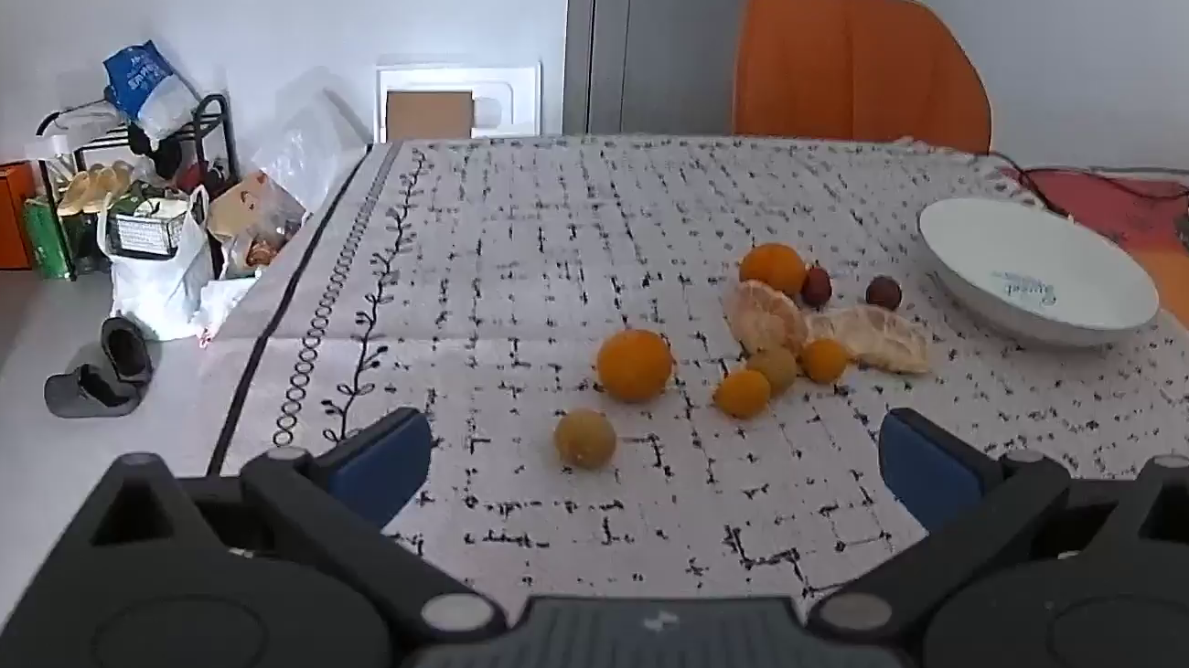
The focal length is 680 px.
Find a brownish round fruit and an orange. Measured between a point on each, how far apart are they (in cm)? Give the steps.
Brownish round fruit: at (585, 440), depth ≈ 29.5 cm
Orange: at (637, 361), depth ≈ 33.7 cm
Difference in the image plane ≈ 3.6 cm
Depth difference = 33.7 - 29.5 = 4.2 cm
Distance = √(difference in the image plane² + depth difference²) = √(3.6² + 4.2²) = 5.5 cm
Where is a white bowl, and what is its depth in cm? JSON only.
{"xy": [1038, 274], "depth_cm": 50.1}
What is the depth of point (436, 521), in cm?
25.8
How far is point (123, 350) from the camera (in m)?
1.347
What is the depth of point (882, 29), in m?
1.029
